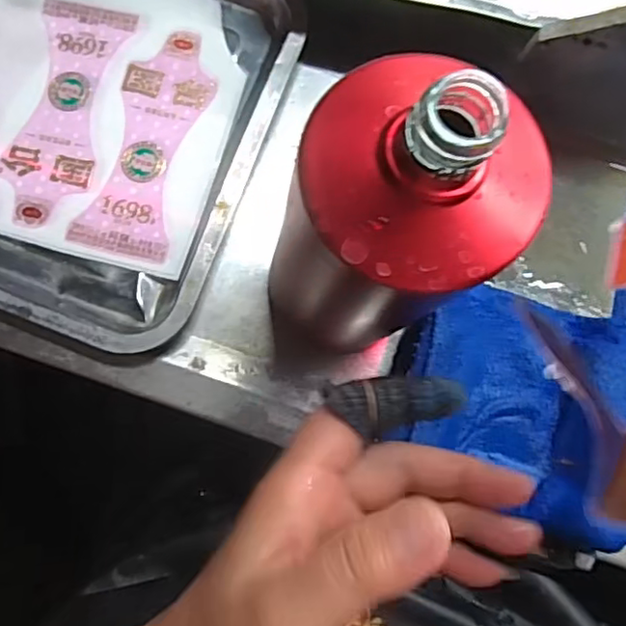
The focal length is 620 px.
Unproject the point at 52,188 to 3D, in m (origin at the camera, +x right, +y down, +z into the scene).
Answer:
(-0.160, -0.077, 0.360)

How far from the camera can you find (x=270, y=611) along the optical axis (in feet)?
0.615

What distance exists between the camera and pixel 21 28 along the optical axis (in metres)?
0.371

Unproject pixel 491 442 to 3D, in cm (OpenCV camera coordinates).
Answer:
(9.1, 6.6, 34.7)

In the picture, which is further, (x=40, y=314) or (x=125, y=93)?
(x=125, y=93)

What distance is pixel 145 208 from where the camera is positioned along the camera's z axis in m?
0.364

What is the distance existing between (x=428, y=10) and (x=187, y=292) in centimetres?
20.5

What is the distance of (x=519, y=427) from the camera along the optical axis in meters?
0.348

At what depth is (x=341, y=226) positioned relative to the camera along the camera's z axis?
197 mm

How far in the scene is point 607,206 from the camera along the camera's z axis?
15.52 inches

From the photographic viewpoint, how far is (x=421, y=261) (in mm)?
198

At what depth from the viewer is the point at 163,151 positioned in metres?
0.372

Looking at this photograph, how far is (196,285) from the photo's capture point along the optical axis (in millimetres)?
348

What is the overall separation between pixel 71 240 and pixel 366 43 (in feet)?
0.687

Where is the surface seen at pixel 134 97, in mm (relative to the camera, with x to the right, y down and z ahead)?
(-114, -137, 374)

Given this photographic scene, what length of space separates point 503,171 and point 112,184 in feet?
0.808

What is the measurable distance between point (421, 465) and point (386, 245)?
0.311 feet

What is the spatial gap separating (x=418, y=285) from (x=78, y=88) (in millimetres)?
284

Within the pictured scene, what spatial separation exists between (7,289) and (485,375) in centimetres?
26.7
